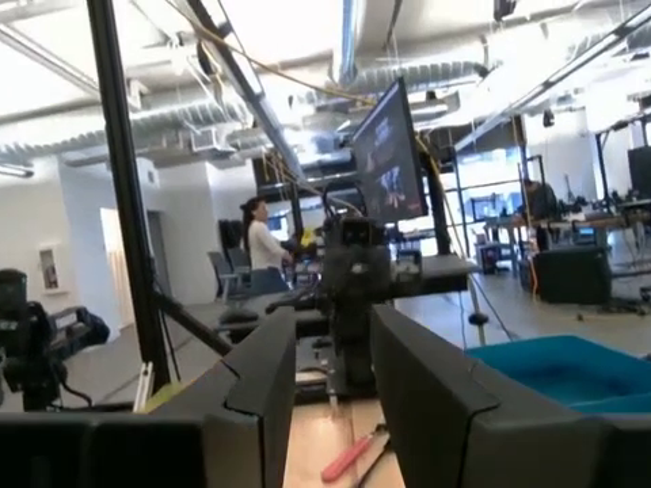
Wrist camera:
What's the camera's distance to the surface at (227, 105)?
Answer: Approximately 500 centimetres
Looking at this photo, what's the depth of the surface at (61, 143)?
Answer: Approximately 463 centimetres
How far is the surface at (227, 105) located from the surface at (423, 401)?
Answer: Approximately 531 centimetres
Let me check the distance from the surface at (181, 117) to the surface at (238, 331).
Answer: Approximately 435 centimetres
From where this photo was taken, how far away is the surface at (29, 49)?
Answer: Approximately 350 centimetres
